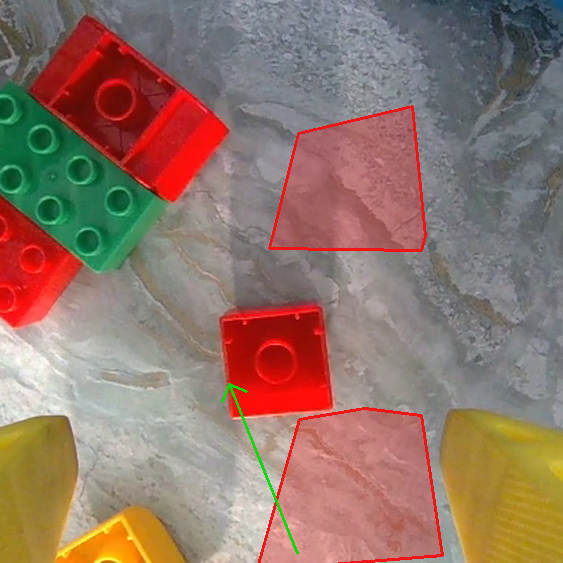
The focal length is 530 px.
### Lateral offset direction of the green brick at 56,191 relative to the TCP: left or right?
Left.

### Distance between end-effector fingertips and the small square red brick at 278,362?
70 millimetres.

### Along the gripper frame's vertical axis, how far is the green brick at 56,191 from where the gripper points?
13 millimetres up.

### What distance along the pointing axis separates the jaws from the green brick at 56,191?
91 millimetres.

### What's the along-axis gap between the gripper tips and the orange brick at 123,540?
42 millimetres.

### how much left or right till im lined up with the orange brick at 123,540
42 millimetres left.

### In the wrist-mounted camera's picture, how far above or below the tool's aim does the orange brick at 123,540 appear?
87 millimetres down.

